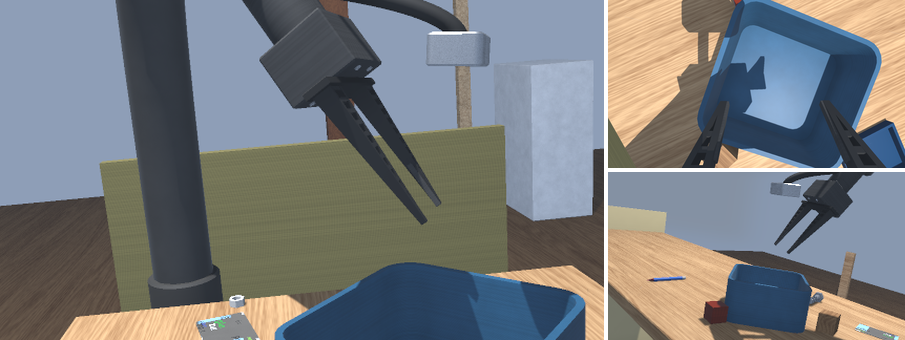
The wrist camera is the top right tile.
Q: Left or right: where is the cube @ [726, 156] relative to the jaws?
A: Left.
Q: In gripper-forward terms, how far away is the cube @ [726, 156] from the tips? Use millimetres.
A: Around 35 mm.
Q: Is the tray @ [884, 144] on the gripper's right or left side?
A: Right.
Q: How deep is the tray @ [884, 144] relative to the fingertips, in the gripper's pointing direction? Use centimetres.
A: Around 7.7 cm.
